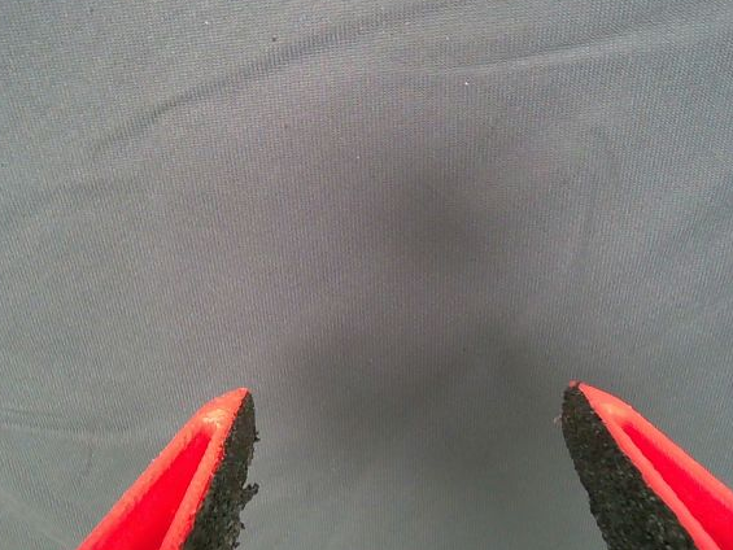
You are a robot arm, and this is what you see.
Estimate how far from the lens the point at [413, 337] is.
The camera is 174 mm from the point at [413, 337].
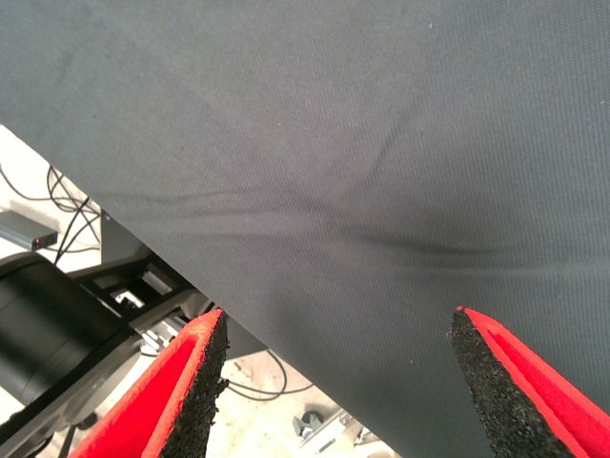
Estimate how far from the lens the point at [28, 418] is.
The camera is 324 mm from the point at [28, 418].
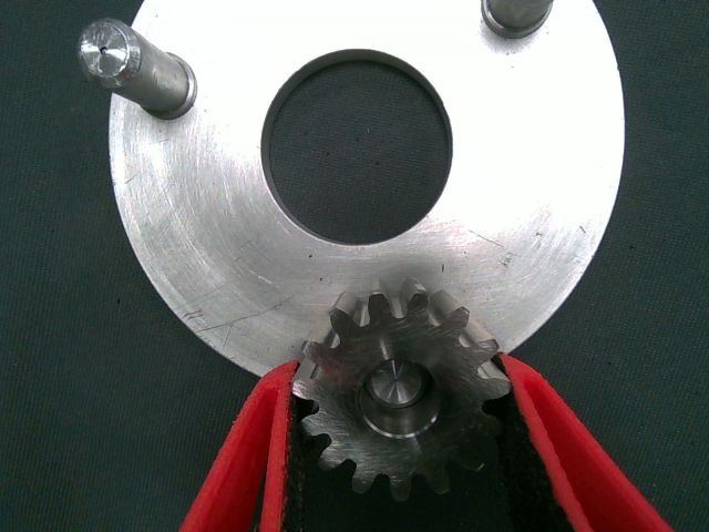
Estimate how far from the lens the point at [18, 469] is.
The camera is 135 mm from the point at [18, 469].
